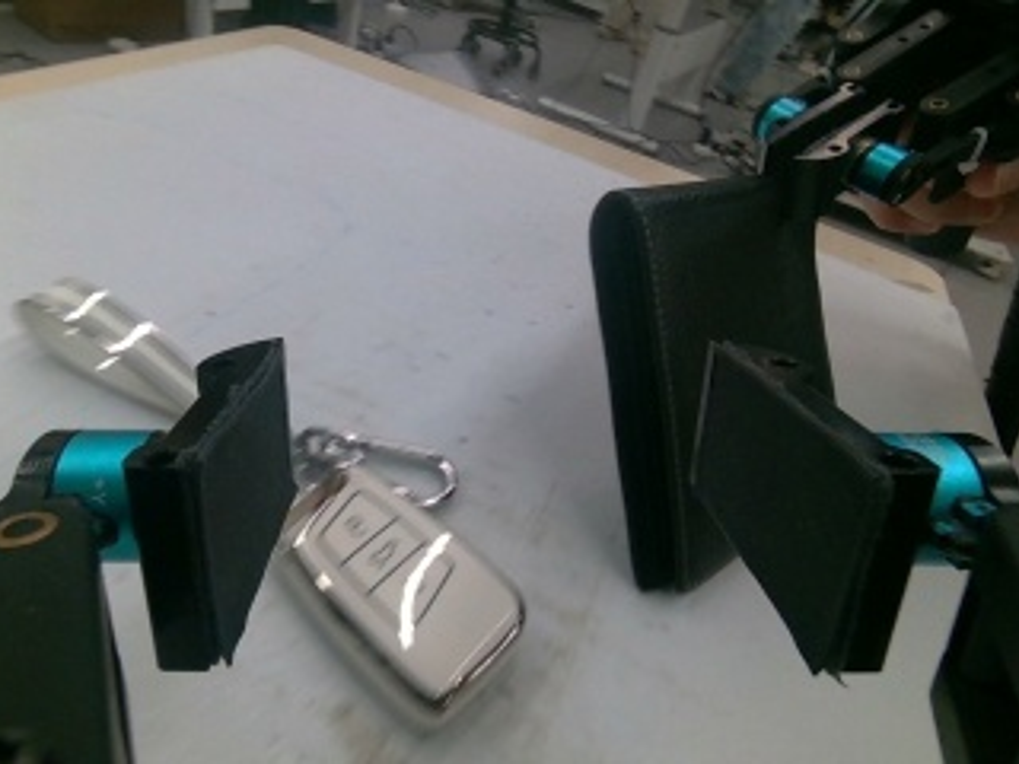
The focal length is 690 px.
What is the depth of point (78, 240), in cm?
27.6
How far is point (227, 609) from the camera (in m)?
0.08
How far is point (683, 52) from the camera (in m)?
2.55
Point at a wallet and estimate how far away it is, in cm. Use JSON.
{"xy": [702, 246], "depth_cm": 19.2}
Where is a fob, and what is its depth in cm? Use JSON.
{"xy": [415, 606], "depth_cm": 16.3}
